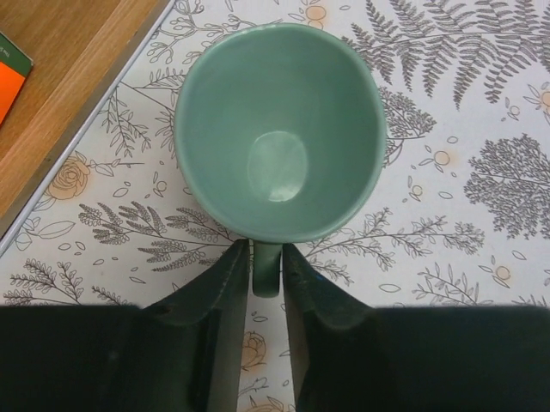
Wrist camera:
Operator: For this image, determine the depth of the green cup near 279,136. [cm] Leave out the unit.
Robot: 19.0
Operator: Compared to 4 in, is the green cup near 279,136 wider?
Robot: no
